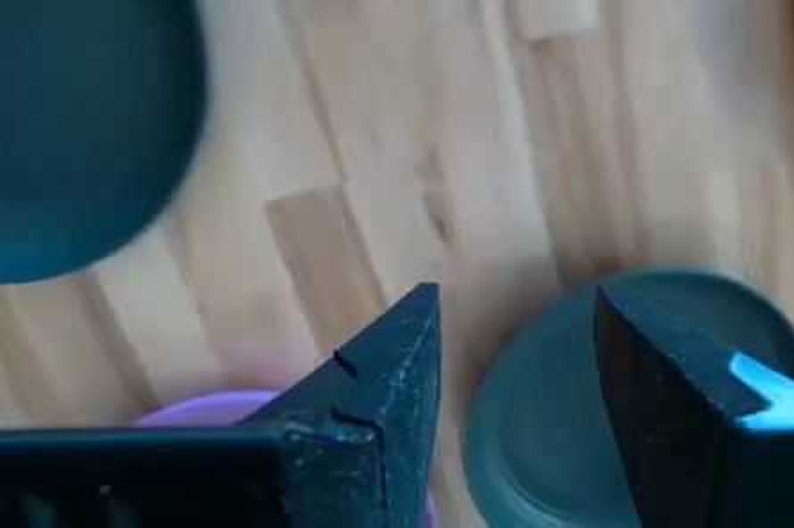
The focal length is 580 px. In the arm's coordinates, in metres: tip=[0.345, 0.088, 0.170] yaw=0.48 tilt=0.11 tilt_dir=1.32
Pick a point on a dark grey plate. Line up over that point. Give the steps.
Dark grey plate: at (47, 70)
Going straight down, the gripper lands at: (463, 144)
Gap right in the picture ≈ -0.181 m
Gap up in the picture ≈ 0.038 m
Picture right, in the arm's axes = (cos(yaw), sin(yaw)) = (cos(0.48), sin(0.48)) = (0.887, 0.462)
Picture up, in the arm's axes = (-sin(yaw), cos(yaw)) = (-0.462, 0.887)
Move = gap right × picture right + gap up × picture up = -0.181 × (0.887, 0.462) + 0.038 × (-0.462, 0.887) = (-0.178, -0.050) m
New position = tip + move = (0.345, 0.088) + (-0.178, -0.050) = (0.167, 0.038) m
Distance to move = √((-0.178)² + (-0.050)²) = 0.185 m
Lined up to begin with (within 0.02 m)? 0.185 ≥ 0.02, so no
